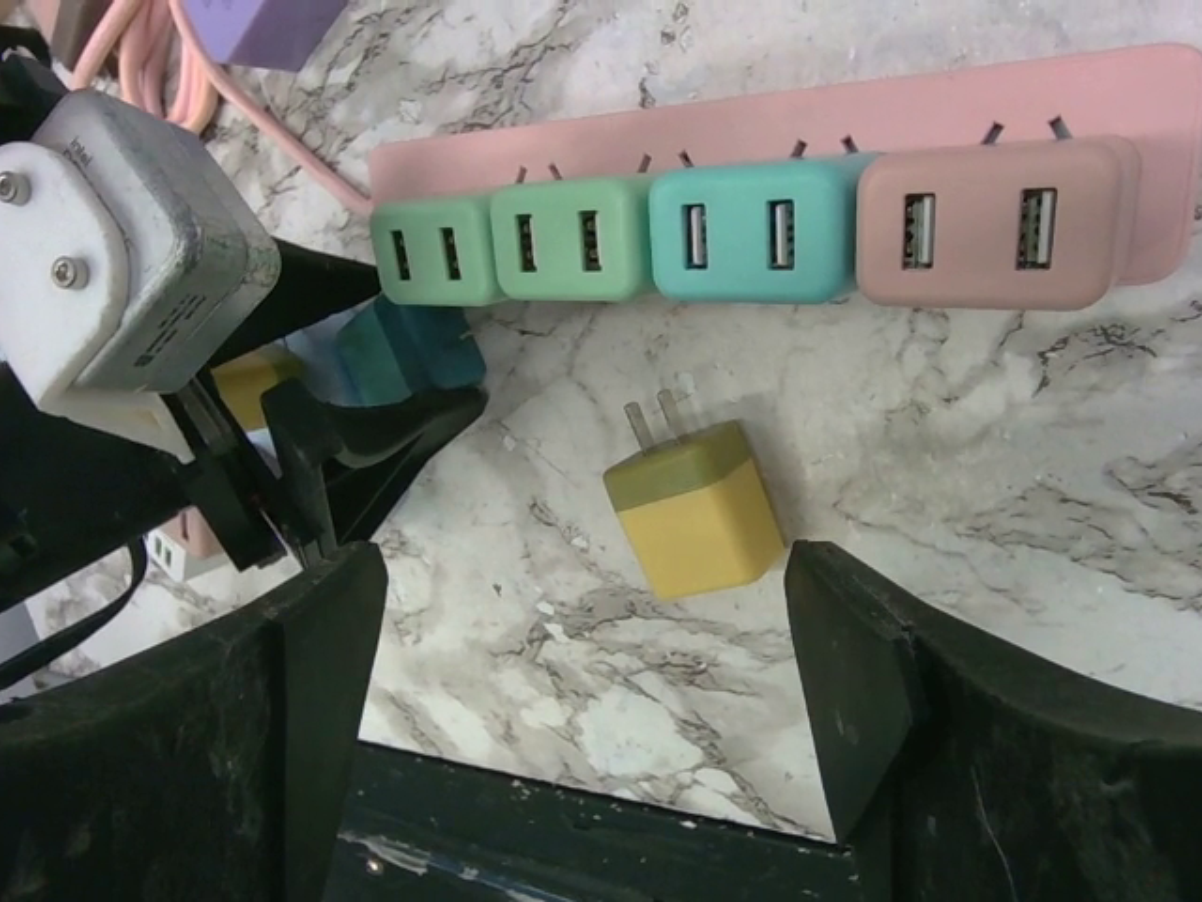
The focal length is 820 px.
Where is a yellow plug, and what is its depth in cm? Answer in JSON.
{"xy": [697, 513], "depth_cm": 23.4}
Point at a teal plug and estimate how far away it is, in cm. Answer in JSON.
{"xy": [406, 354], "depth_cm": 28.1}
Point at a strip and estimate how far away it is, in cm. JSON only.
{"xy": [951, 113], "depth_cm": 16.7}
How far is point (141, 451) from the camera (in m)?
0.207
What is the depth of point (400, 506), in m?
0.355
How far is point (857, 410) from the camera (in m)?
0.227
